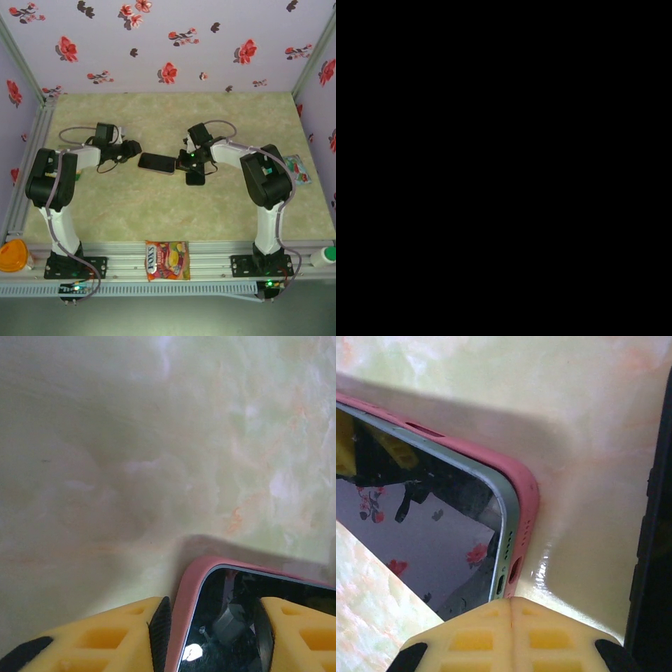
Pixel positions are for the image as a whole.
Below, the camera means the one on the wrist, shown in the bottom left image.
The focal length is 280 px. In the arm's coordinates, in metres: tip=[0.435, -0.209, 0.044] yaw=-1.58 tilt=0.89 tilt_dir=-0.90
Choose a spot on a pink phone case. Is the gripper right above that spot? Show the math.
Pink phone case: pixel (186, 597)
Where the gripper would land: (166, 577)
Gap right in the picture ≈ 0.005 m
Gap up in the picture ≈ -0.008 m
Picture right, in the arm's axes = (cos(yaw), sin(yaw)) = (cos(-1.58), sin(-1.58)) = (-0.009, -1.000)
Picture up, in the arm's axes = (-sin(yaw), cos(yaw)) = (1.000, -0.009)
Move = gap right × picture right + gap up × picture up = 0.005 × (-0.009, -1.000) + (-0.008) × (1.000, -0.009) = (-0.008, -0.005) m
Target = tip + move = (0.435, -0.209) + (-0.008, -0.005) = (0.427, -0.214) m
Length of the move = √((-0.008)² + (-0.005)²) = 0.009 m
Lined up (within 0.02 m)? 0.009 < 0.02, so yes
